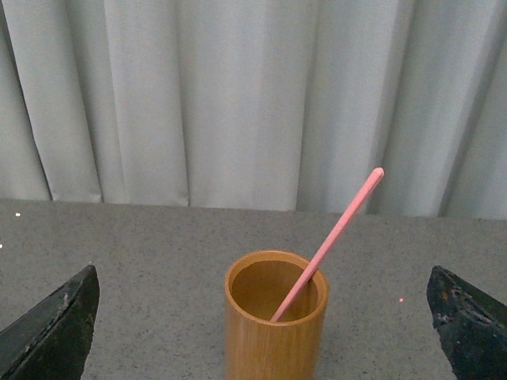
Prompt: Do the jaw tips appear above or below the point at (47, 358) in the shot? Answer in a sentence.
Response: In the shot, the jaw tips are above the point at (47, 358).

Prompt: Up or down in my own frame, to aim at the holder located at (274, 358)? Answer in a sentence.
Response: For the jaws to point directly at the holder located at (274, 358), the camera frame direction is down.

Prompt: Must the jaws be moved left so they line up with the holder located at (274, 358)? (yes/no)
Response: No.

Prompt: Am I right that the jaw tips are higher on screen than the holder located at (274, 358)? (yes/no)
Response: Yes.

